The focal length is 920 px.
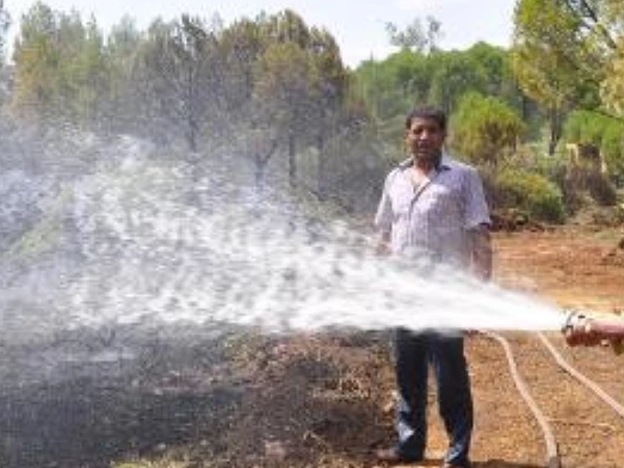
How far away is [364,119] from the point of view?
2780cm

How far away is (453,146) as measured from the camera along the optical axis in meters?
27.7

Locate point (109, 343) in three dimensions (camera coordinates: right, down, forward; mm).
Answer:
(-2103, 1133, 9451)

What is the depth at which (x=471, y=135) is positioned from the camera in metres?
26.1

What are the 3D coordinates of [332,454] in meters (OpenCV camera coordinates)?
(0.13, 1.41, 5.83)

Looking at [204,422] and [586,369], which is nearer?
[204,422]

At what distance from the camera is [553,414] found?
6.80m

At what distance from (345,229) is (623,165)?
703 inches

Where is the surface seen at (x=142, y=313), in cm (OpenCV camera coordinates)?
(-202, 95, 1089)

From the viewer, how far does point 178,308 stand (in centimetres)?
1074

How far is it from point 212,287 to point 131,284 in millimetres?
1858

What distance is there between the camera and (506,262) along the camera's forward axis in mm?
16641

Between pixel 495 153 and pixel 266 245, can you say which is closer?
pixel 266 245

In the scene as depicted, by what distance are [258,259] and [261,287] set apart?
1.31 metres

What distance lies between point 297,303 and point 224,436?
1.80 m

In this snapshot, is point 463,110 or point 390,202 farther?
point 463,110

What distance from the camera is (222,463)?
5.49 meters

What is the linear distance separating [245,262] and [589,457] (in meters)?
6.00

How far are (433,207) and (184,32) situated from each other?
22667 mm

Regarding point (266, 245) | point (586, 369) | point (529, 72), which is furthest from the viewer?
point (529, 72)

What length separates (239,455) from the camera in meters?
5.65

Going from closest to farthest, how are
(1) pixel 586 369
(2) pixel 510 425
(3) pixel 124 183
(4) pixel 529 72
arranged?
1. (2) pixel 510 425
2. (1) pixel 586 369
3. (3) pixel 124 183
4. (4) pixel 529 72

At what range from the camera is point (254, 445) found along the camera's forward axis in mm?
5823
